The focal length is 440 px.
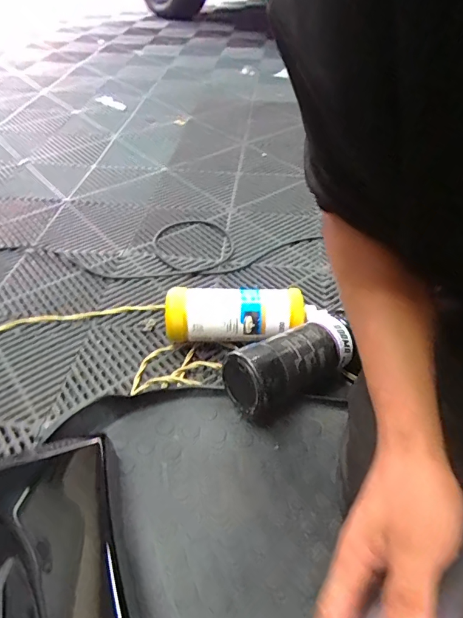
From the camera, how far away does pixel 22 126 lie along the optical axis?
4.633ft

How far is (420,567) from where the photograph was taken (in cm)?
23.9

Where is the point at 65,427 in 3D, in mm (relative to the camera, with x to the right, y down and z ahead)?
(-207, 148, 544)

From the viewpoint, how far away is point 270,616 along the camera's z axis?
17.07 inches

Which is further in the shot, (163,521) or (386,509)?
(163,521)

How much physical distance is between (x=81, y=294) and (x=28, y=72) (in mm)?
1505

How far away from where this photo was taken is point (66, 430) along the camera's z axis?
540mm

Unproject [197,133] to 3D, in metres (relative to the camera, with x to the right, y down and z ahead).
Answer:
(-0.105, -0.535, 1.333)

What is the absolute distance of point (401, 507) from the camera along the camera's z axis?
263 millimetres

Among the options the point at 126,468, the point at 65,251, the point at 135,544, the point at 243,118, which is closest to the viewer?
the point at 135,544

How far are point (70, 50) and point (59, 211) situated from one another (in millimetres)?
1401

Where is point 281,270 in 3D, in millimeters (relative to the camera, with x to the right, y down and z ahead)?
(97, -74, 849)

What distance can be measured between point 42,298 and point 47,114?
3.088 feet

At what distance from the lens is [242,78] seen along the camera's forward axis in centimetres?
174.4

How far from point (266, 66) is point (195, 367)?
160.4cm

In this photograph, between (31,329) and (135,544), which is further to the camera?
(31,329)

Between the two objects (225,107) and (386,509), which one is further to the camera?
(225,107)

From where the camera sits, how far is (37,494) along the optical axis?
0.461 metres

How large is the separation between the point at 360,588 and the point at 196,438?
33.5cm

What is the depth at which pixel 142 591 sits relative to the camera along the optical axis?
0.441 meters

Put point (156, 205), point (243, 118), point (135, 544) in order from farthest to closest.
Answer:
point (243, 118) > point (156, 205) > point (135, 544)

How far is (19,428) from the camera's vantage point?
600 mm

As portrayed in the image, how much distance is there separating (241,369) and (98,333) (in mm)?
309
